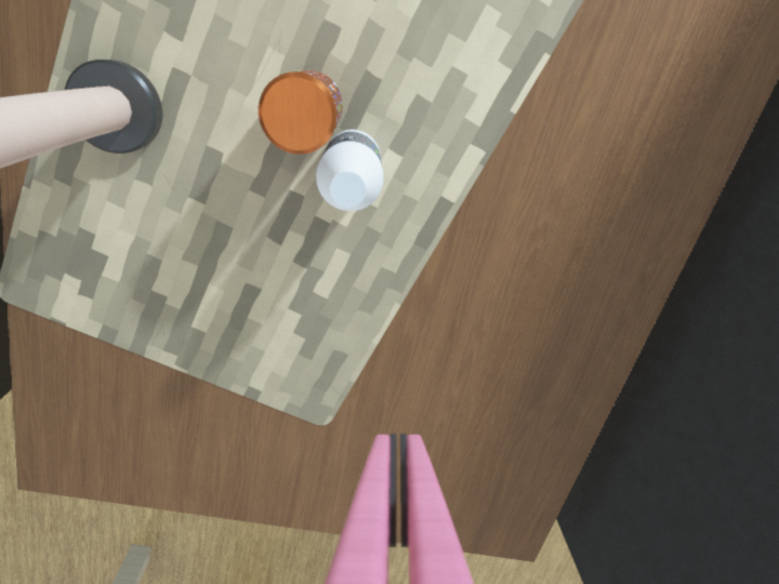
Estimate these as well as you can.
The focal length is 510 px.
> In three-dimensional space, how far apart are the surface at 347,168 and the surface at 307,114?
55 millimeters
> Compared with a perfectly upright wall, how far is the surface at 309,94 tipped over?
90°
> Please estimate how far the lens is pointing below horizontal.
66°
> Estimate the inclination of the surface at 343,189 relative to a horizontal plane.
0°
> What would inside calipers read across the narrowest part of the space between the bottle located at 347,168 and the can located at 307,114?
7 millimeters
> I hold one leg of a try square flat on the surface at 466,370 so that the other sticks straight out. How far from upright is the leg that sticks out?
0°
